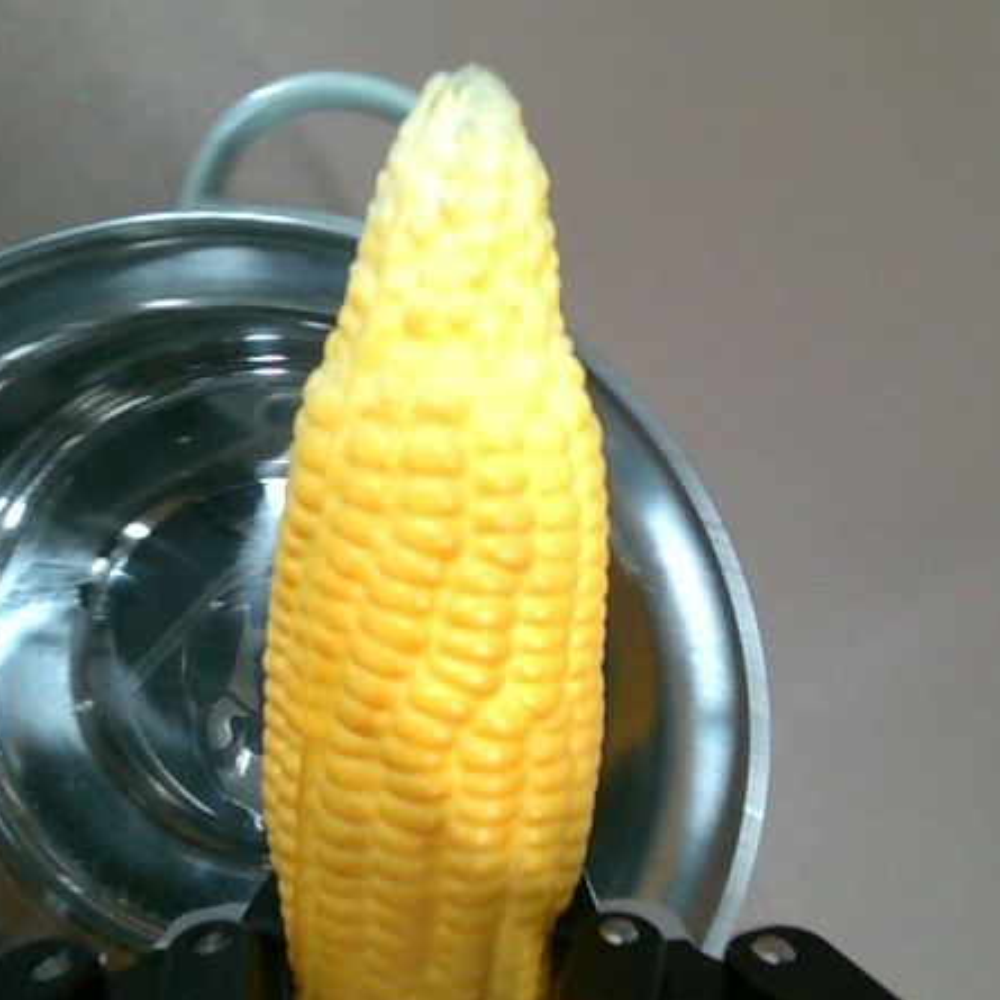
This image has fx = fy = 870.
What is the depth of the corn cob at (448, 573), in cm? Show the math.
Actual size ≈ 4.2 cm
Opposite edges: (278, 568), (608, 579)
Size in pixels = sqrt((608 - 278)^2 + (579 - 568)^2) = 330 px
Depth = focal length * actual size / size in pixels = 870 * 4.2 / 330 = 11.1 cm
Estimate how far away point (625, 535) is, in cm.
17.8
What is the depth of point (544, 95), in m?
0.310
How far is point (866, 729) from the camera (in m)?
0.352
